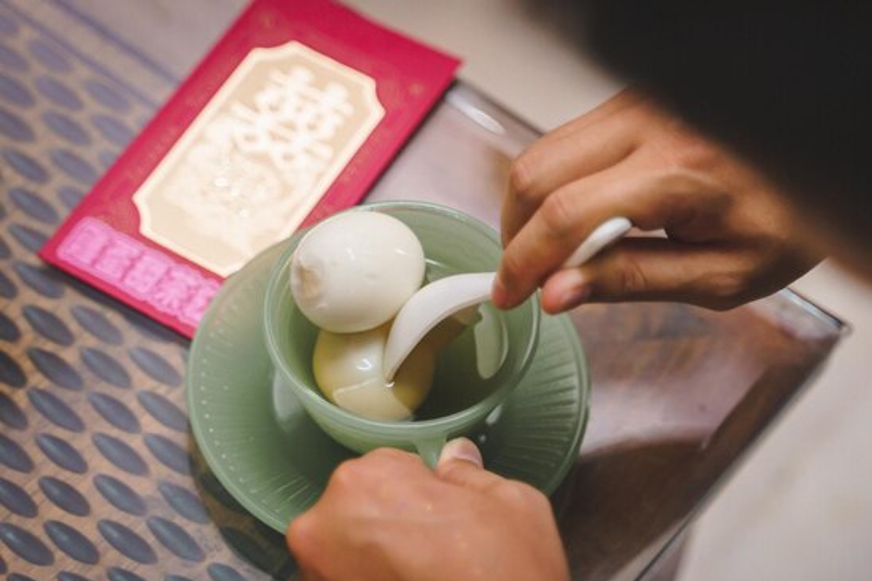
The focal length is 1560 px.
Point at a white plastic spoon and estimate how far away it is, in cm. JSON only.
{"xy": [470, 296], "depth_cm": 57.3}
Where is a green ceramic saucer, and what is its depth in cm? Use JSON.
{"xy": [307, 454], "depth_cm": 62.5}
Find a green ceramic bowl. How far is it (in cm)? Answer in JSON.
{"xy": [441, 260], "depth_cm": 62.8}
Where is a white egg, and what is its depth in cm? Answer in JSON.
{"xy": [355, 271], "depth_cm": 56.8}
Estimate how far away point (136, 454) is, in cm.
64.5
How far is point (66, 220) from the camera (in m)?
0.687
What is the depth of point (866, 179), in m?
0.347
